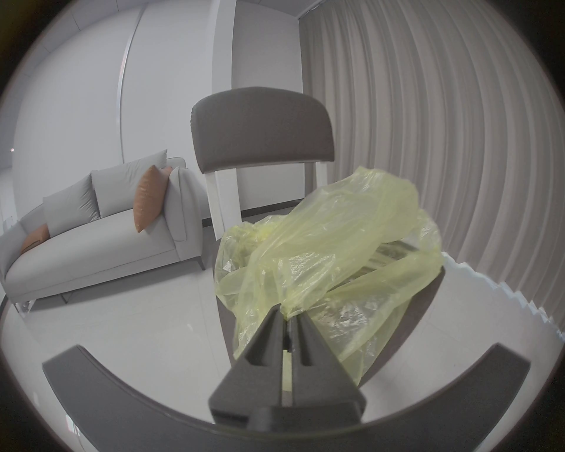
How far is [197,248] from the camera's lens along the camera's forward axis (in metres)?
0.793

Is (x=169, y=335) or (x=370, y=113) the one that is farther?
(x=370, y=113)

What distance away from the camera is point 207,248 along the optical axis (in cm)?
112.7

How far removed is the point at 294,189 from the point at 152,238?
1.626m

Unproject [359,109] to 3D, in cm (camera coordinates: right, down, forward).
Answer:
(69.9, -107.8, 110.0)

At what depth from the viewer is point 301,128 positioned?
0.364 metres

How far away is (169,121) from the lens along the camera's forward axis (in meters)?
0.997

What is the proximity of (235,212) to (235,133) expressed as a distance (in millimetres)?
668

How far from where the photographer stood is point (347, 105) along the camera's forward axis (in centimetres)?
119.0

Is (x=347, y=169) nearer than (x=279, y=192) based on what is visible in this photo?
Yes

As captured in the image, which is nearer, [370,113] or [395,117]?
[395,117]

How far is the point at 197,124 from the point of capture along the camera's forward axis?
0.273 meters

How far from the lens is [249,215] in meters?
1.733

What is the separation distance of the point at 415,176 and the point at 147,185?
168.8 centimetres

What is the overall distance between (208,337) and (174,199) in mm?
650

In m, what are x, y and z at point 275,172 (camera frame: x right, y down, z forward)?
(-0.086, -0.641, 1.744)

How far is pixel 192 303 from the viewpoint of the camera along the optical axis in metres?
0.651

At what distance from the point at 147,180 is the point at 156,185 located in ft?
0.162

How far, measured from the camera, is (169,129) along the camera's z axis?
3.345ft

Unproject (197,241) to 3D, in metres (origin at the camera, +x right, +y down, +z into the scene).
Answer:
(-0.477, 0.081, 0.784)

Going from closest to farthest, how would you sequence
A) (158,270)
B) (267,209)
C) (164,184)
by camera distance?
(164,184)
(158,270)
(267,209)

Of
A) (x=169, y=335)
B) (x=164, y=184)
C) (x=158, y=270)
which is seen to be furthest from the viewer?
(x=158, y=270)

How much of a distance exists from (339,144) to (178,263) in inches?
70.58
